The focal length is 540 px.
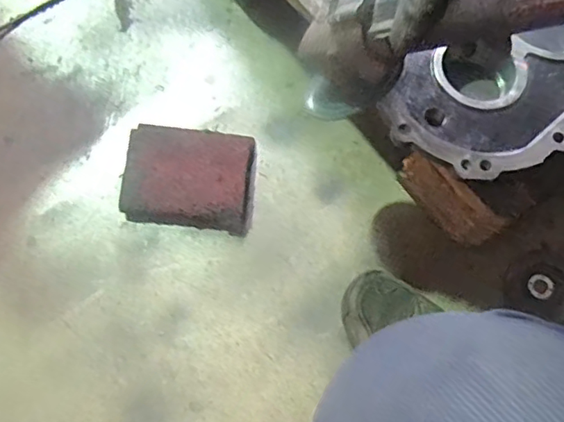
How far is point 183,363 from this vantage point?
61.9 centimetres

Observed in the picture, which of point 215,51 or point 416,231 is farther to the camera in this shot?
point 215,51

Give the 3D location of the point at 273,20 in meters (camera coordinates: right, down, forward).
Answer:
(-0.012, -0.254, 0.725)

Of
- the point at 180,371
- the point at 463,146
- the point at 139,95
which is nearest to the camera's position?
the point at 463,146

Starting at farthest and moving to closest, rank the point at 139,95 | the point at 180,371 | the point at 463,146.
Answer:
the point at 139,95 > the point at 180,371 > the point at 463,146

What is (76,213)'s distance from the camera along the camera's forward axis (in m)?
0.663

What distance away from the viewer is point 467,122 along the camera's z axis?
0.497 meters

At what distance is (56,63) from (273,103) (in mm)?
292

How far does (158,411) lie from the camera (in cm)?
60.3

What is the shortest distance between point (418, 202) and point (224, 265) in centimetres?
24.6

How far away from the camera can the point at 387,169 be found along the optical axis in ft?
2.229

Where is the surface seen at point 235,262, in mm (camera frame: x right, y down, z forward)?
(-55, 61, 650)

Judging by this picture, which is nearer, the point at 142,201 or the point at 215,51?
the point at 142,201

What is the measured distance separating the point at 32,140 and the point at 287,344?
40.9 cm

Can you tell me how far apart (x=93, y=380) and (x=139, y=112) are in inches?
13.07

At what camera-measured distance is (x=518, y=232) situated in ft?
2.142

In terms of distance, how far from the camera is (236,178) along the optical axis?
0.658 metres

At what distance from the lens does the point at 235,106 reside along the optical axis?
704 millimetres

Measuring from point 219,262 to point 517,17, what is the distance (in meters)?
0.422

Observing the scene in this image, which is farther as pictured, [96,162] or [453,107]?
[96,162]

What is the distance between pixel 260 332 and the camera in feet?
2.065

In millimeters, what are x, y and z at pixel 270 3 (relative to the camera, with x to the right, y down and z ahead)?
(-15, -268, 704)

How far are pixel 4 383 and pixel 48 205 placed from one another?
0.687ft
